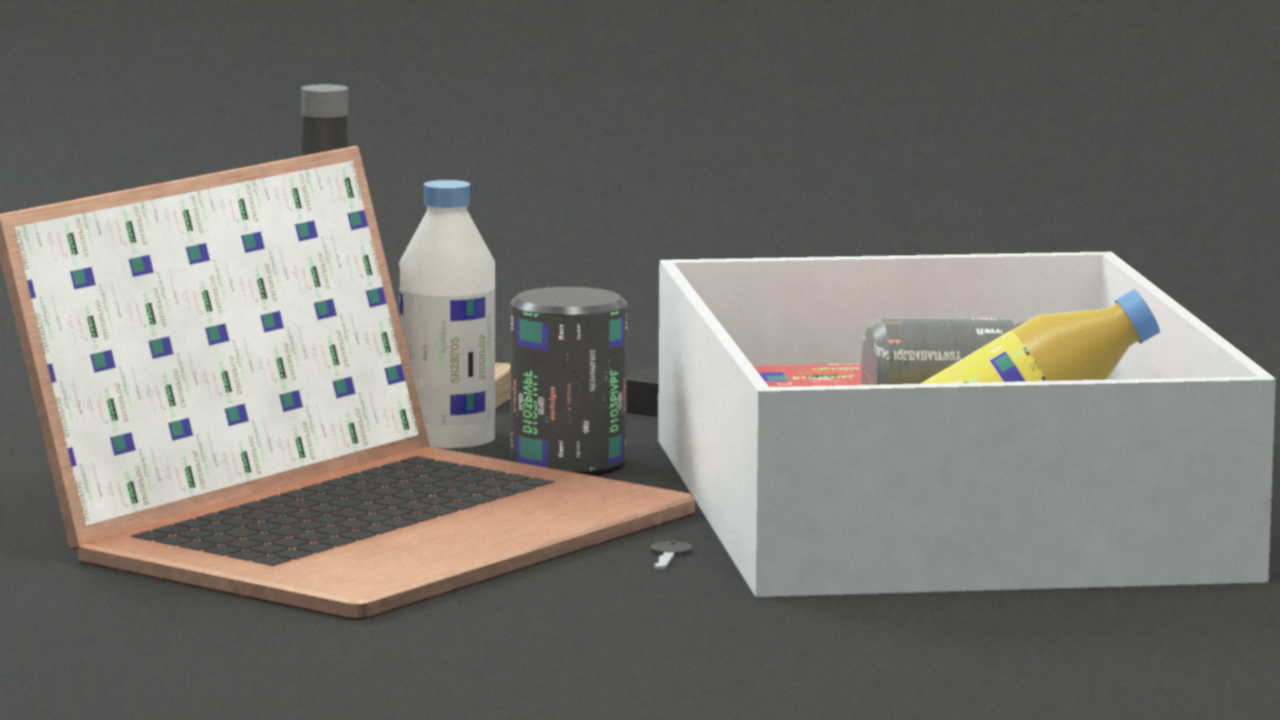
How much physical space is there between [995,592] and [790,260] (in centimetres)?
41.9

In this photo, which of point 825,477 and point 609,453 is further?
point 609,453

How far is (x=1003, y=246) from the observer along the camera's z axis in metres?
3.665

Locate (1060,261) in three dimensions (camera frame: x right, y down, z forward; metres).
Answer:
(0.276, -0.065, 2.973)

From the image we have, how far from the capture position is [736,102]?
4414mm

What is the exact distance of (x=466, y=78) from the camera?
14.957ft

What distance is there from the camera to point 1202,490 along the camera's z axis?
260.4cm

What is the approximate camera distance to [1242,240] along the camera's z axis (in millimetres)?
3699

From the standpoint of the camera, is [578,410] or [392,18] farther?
[392,18]

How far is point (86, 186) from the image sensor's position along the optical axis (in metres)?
3.916

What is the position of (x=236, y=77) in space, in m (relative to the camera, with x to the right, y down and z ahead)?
(-0.405, -0.284, 4.555)

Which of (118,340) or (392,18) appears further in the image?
(392,18)

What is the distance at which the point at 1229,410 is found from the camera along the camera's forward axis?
8.518ft

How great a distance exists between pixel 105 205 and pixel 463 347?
317 millimetres

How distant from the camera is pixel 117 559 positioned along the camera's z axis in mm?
2625

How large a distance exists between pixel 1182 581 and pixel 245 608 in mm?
539

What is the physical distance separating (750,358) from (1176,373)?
1.009ft

